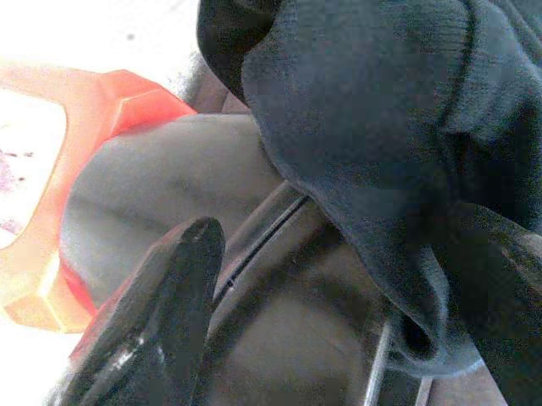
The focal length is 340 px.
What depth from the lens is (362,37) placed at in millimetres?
93

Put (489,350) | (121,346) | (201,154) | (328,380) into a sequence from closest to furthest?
(121,346)
(489,350)
(328,380)
(201,154)

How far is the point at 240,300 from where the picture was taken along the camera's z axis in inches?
4.54

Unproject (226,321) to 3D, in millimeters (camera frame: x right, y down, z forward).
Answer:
(-15, 41, 114)

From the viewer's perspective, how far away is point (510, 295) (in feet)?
0.221

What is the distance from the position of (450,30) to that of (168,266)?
0.086 metres

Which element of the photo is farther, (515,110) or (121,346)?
(515,110)

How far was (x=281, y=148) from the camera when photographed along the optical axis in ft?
0.330

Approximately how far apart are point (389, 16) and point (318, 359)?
9.7 cm

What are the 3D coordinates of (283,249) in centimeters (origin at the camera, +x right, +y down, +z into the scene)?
(0.4, 1.7, 11.7)

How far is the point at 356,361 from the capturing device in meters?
0.097

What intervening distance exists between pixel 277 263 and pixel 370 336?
0.119 feet

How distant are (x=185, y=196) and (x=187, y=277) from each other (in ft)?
0.366

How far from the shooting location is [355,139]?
0.318 ft

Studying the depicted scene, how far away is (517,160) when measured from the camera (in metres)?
0.094

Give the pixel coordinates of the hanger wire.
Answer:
[263, 233]

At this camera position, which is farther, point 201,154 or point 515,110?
point 201,154

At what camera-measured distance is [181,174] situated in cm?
19.1
